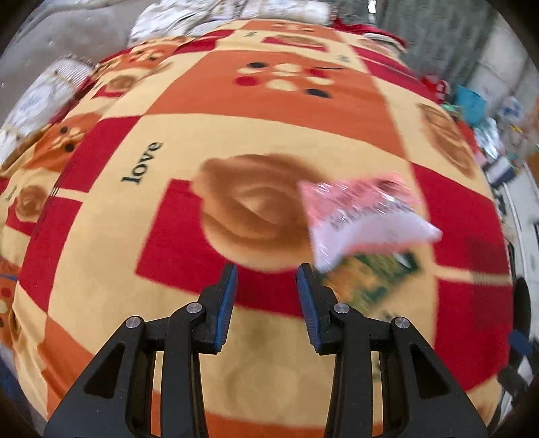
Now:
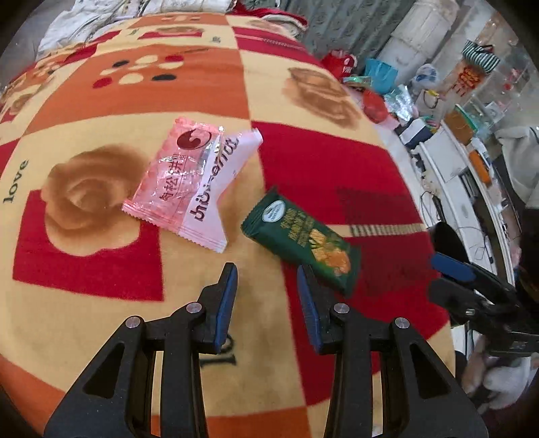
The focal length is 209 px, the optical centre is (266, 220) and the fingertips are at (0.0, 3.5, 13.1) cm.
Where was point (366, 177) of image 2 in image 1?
[482, 228]
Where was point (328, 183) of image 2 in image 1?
[461, 232]
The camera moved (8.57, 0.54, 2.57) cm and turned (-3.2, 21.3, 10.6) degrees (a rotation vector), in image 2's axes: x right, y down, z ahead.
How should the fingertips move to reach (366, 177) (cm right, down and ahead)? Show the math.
Same point in image 1: (482, 228)
Lens distortion: too large to triangulate
Depth by eye ≈ 22.4 cm
Right of the camera ≈ 11.9 cm
Down from the camera ≈ -5.1 cm
Offset = (right, down, depth) − fingertips = (11.9, -5.1, 22.4) − (0.0, 3.5, 13.1) = (11.9, -8.6, 9.3) cm
Would the fingertips close on that exact spot? no
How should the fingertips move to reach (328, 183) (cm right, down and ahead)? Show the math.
Same point in image 1: (461, 232)
Lens distortion: too large to triangulate
Depth by eye ≈ 19.7 cm
Right of the camera ≈ 6.1 cm
Down from the camera ≈ -3.6 cm
Offset = (right, down, depth) − fingertips = (6.1, -3.6, 19.7) − (0.0, 3.5, 13.1) = (6.1, -7.1, 6.6) cm
Would the fingertips close on that exact spot? no
